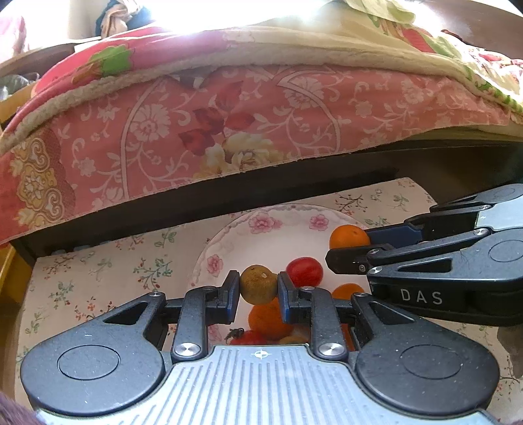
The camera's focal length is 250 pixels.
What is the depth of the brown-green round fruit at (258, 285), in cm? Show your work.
Real size ~ 2.5 cm
Edge pixels: (258, 264), (258, 305)
Size in the image = 305 - 264 = 41 px
Depth = focal length * real size / size in the image = 250 * 2.5 / 41 = 15.2 cm
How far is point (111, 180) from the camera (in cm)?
23.1
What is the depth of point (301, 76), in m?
0.22
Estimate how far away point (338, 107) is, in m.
0.25
